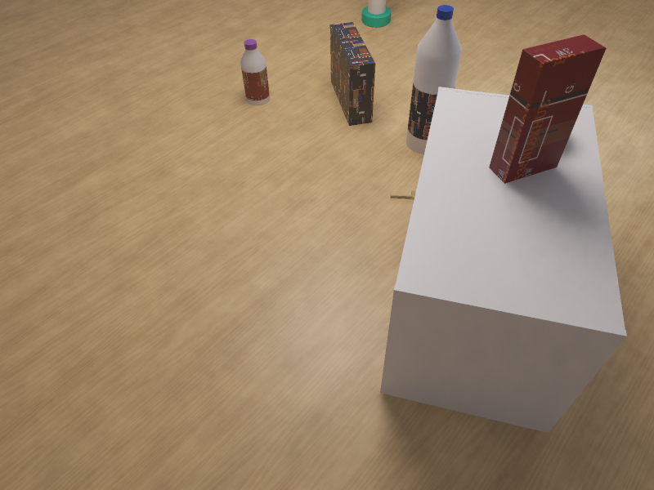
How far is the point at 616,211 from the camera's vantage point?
1.012m

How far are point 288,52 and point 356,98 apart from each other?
0.421 m

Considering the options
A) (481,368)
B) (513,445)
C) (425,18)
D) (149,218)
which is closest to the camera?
(481,368)

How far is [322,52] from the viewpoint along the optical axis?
1.473 m

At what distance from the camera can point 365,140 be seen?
1187mm

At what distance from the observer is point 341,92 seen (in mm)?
1249

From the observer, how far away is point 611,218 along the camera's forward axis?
3.276 feet

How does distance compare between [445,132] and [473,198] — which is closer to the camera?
[473,198]

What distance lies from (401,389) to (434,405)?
5.9 cm

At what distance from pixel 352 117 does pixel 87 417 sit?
0.845 metres

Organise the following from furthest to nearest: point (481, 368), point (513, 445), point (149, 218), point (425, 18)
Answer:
point (425, 18), point (149, 218), point (513, 445), point (481, 368)

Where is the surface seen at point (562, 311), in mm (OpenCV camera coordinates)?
(257, 72, 543)

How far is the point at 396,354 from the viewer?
667 millimetres

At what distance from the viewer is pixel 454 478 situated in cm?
67.9

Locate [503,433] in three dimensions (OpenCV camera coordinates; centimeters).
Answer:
(25.4, 27.1, 71.9)

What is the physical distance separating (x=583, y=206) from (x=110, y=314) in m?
0.764

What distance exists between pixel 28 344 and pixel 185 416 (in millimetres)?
314

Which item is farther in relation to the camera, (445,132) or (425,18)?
(425,18)

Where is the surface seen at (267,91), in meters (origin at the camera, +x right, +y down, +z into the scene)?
(-0.153, -0.396, 1.283)

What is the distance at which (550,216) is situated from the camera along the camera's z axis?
638 mm

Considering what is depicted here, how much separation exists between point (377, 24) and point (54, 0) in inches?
45.38

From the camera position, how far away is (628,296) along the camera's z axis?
0.872m
